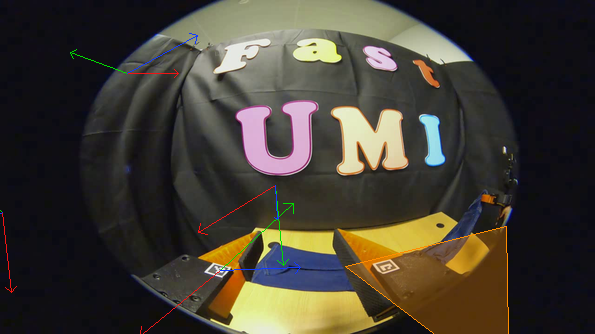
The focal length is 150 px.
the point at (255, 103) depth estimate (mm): 515
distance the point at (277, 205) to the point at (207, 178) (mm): 353
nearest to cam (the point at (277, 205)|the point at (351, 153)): point at (351, 153)
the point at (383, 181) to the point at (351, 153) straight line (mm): 197
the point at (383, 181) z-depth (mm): 532
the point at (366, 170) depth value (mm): 526
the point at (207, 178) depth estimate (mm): 592
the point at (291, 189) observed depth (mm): 566
